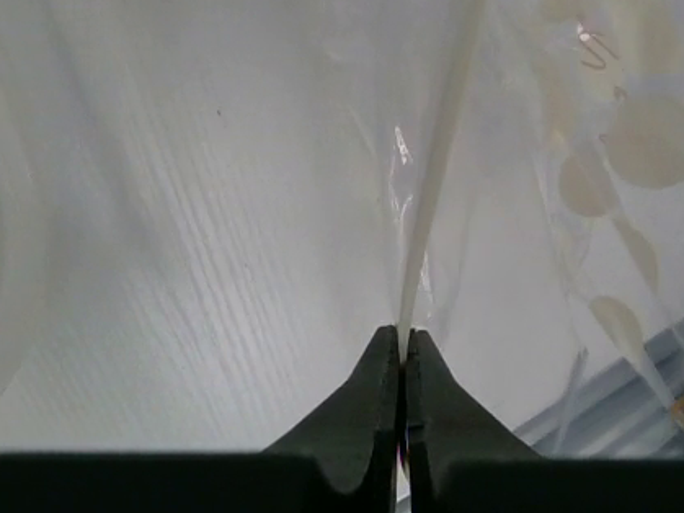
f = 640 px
**which one closer to camera, the spot at x=381, y=415 or the spot at x=537, y=437?**
The spot at x=381, y=415.

**How far into the scene is the spot at x=532, y=445, counting from the camera? Measure in millimetres. Roughly is fine. Write numbers in words.**
Three hundred seventy-five millimetres.

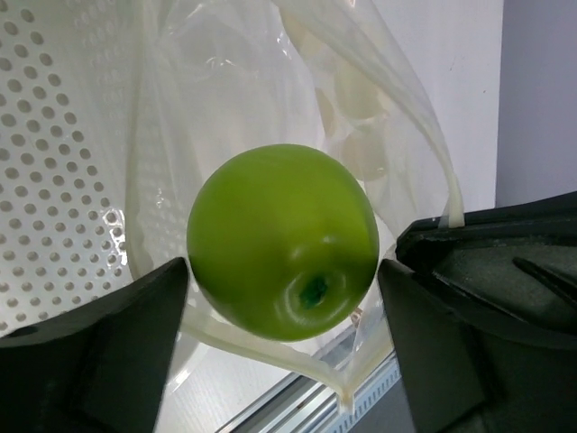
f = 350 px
**which one closer to camera, the spot at x=192, y=101 or the spot at x=352, y=16?**
The spot at x=192, y=101.

**How far into the scene is the spot at x=202, y=157, counting from the camera? Measure in millimetres. Roughly is fine. Write numbers in words.**
Two hundred ninety-five millimetres.

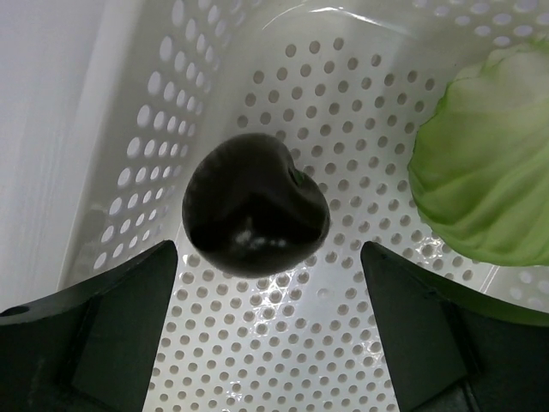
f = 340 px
**which one closer to camera, the spot at x=3, y=301 or the spot at x=448, y=163?**
The spot at x=448, y=163.

**How far into the scene is the spot at x=393, y=199, counting from the camera? Measure in millimetres. Roughly is fine. Write numbers in words.**
One hundred eighty-nine millimetres.

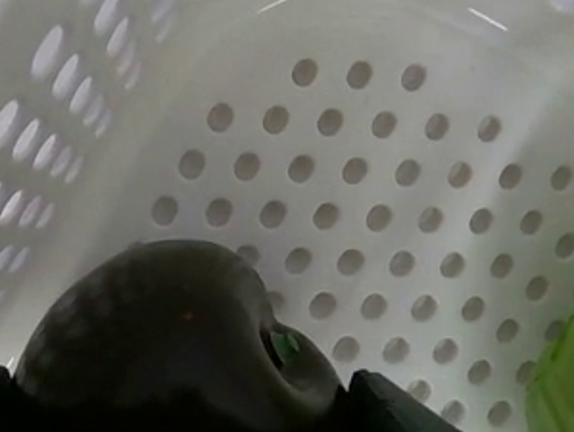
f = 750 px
**How far into the scene is the spot at x=409, y=214, counting from the camera? Measure in millimetres. Roughly is fine. Write numbers in words.**
One hundred seventy-five millimetres.

